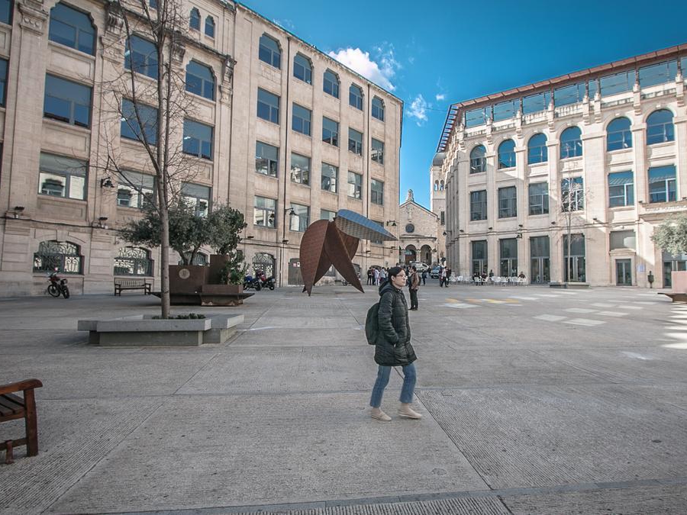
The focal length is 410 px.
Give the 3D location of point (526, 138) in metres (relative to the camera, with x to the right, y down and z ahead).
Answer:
(20.65, -13.42, 45.74)

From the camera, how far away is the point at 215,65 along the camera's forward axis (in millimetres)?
27236

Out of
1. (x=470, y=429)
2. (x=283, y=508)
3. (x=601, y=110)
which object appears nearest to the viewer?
(x=283, y=508)

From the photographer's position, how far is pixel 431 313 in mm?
13726

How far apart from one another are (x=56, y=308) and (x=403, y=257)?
65.8 metres

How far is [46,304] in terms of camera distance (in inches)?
622

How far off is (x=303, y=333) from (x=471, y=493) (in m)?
6.84

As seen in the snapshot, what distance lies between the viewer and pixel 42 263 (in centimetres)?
2009

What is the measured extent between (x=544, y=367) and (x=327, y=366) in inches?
129

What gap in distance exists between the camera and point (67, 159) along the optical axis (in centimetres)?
2121

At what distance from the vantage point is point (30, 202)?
1979cm

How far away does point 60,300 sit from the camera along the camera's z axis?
17.8 meters

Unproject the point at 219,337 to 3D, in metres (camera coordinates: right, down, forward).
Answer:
(-2.40, 1.56, 8.04)

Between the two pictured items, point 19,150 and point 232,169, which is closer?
point 19,150

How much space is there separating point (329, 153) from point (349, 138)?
297 cm

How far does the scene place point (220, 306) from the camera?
1544cm

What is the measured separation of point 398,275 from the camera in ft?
13.9

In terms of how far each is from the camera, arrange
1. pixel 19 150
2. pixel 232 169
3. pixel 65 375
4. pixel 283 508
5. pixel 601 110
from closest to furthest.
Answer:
pixel 283 508
pixel 65 375
pixel 19 150
pixel 232 169
pixel 601 110

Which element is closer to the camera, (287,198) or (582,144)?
(287,198)

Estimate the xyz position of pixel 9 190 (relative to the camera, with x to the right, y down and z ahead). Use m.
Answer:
(-15.27, -3.08, 19.21)

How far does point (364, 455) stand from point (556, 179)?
4722 cm

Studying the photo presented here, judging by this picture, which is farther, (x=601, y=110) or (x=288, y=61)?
(x=601, y=110)

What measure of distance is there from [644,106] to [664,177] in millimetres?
7224
